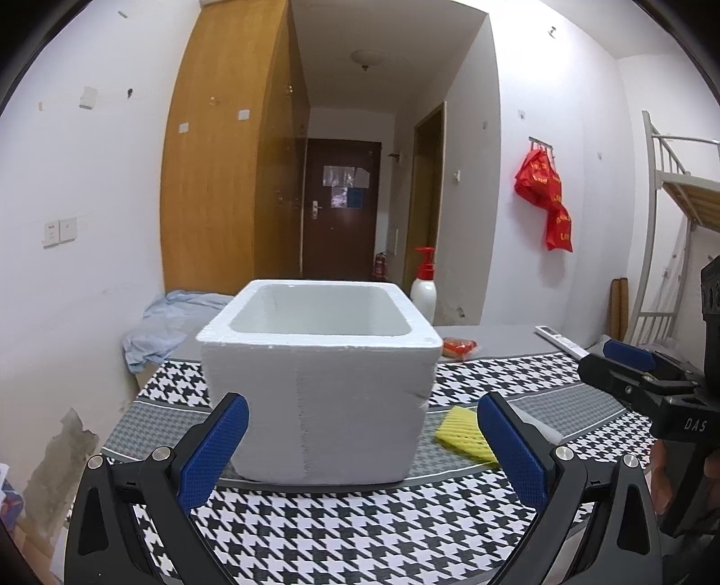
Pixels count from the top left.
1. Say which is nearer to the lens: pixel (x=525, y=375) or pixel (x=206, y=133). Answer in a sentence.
Of pixel (x=525, y=375) and pixel (x=206, y=133), the one in front from the camera's view is pixel (x=525, y=375).
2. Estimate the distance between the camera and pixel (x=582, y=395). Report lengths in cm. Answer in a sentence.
By my estimate, pixel (x=582, y=395) is 36.7 cm from the camera.
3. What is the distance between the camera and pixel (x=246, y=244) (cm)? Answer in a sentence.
The depth of pixel (x=246, y=244) is 132.3 cm.
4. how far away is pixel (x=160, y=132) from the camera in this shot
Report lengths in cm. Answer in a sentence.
The distance between the lens and pixel (x=160, y=132) is 95.3 cm.
